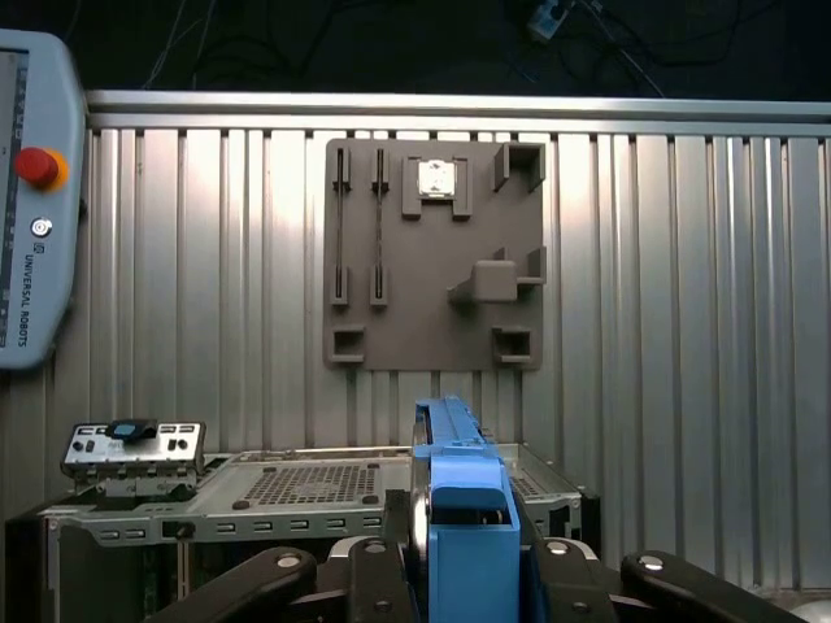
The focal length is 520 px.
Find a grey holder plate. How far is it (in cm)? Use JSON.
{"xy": [435, 253], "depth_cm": 48.5}
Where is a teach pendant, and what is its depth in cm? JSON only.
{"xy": [31, 194], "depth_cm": 44.1}
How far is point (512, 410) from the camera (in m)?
0.491
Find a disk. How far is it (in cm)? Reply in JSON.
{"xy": [461, 500], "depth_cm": 11.2}
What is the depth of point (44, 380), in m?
0.471
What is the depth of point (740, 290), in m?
0.507
